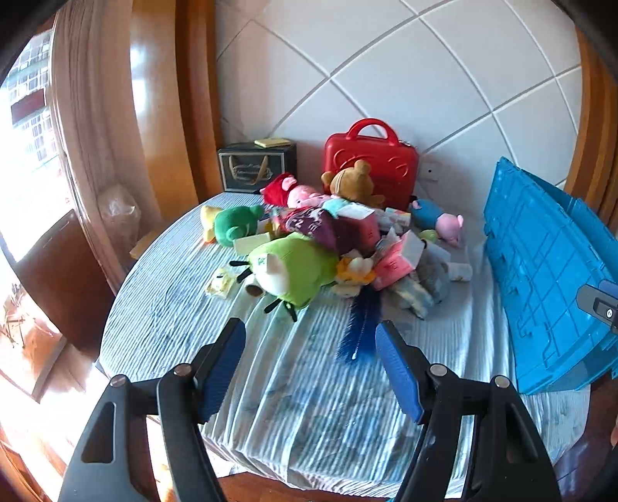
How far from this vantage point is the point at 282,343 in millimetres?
397

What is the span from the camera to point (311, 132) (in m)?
0.76

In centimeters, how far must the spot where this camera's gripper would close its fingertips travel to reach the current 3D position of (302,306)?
26.2

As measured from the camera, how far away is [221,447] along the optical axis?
0.26 meters

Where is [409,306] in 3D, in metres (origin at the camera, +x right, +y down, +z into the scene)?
(0.204, 0.092, 0.439)

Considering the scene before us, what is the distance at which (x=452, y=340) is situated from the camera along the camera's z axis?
0.39m

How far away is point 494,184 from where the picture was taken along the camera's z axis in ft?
1.60

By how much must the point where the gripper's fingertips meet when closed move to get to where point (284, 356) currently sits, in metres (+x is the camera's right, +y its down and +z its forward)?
(-0.040, 0.128, 0.249)

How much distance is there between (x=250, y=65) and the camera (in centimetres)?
62.3

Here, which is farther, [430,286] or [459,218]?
[459,218]

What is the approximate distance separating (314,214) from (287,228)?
0.252 feet

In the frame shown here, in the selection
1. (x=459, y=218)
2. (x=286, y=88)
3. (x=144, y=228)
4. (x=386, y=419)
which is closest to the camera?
(x=386, y=419)

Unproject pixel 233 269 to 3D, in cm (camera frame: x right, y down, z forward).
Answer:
(-17.3, 2.0, 52.9)

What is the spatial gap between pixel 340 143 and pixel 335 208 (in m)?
0.21

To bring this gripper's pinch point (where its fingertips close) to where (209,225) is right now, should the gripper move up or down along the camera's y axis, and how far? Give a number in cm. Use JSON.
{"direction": "up", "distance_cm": 12.4}

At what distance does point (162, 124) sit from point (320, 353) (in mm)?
975

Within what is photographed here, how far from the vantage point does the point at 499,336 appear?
373 millimetres

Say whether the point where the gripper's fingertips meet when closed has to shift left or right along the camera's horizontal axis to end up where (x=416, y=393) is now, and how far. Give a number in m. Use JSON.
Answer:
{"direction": "right", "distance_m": 0.037}

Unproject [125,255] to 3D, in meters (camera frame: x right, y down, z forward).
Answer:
(-1.097, -0.033, 1.113)

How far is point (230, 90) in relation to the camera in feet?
2.30

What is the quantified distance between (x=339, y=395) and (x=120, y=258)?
140.8 cm

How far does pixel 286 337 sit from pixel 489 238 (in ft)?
2.10

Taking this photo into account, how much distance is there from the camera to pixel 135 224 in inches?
42.78

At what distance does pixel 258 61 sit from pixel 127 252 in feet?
4.05

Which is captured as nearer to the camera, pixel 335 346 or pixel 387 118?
pixel 335 346

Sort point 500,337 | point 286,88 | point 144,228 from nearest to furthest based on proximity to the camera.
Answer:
point 500,337, point 286,88, point 144,228

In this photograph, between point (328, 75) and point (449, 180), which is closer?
point (328, 75)
